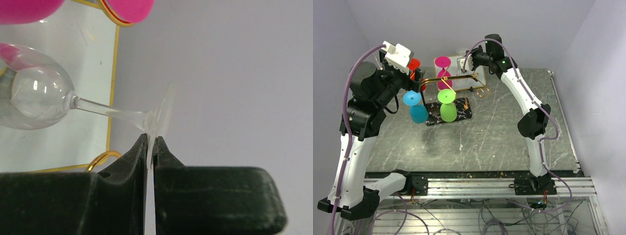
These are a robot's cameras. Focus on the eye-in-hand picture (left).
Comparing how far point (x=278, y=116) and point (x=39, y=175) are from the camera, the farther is point (x=278, y=116).
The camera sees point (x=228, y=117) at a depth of 34.4 centimeters.
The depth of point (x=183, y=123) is 37.3 centimeters.
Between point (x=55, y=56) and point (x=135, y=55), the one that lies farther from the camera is point (x=135, y=55).
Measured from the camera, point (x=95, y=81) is 35.2 centimeters away.
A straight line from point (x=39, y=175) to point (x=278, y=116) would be 35.8 centimeters long.
